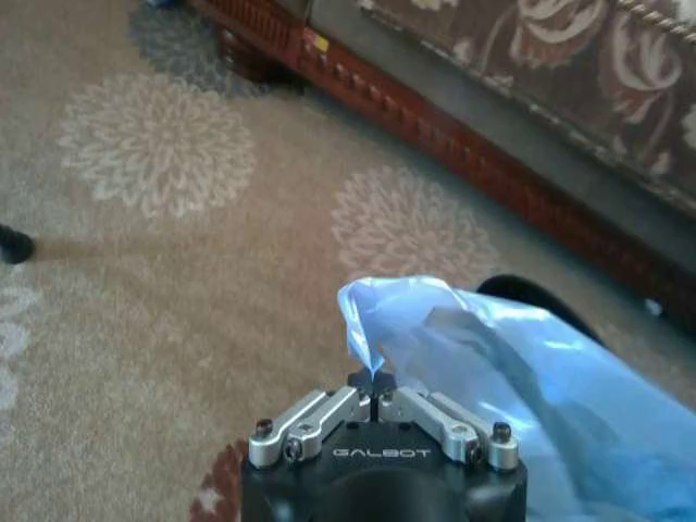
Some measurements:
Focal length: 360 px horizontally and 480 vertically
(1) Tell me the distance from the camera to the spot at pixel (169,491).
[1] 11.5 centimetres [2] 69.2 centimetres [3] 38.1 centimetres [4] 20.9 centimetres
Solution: 3
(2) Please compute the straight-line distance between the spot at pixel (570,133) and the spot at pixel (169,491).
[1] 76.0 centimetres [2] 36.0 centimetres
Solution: 1
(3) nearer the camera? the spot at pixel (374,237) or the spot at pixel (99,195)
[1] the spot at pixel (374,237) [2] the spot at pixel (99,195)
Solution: 2
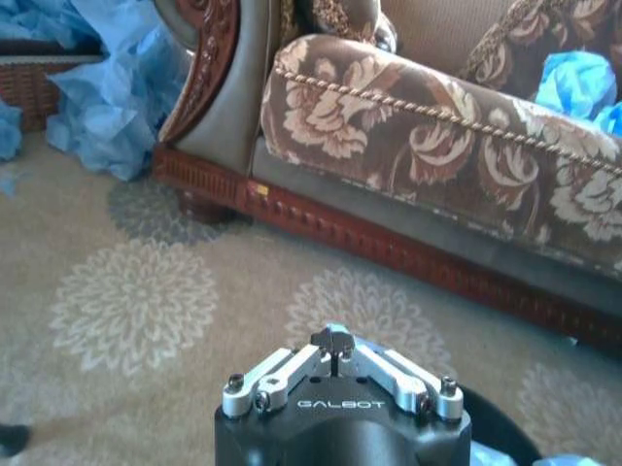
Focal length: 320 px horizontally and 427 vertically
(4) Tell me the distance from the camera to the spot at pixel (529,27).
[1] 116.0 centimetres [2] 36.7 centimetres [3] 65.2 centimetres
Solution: 1
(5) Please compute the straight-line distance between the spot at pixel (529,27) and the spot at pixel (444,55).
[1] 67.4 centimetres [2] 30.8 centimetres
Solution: 2
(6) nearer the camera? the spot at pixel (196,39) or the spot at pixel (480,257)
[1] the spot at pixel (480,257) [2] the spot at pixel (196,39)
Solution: 2
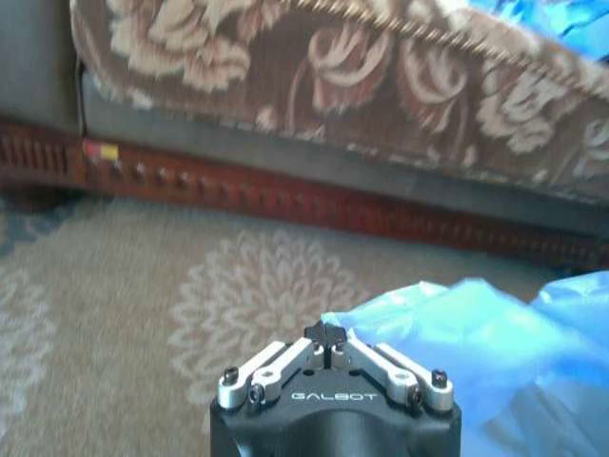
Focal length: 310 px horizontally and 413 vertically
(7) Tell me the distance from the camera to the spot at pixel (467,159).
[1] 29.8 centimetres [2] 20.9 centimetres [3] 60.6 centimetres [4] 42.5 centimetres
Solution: 3
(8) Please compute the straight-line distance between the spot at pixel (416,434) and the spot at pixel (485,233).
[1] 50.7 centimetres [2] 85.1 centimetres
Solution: 2
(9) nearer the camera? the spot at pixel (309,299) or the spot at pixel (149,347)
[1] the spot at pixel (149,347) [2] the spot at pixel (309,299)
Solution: 1
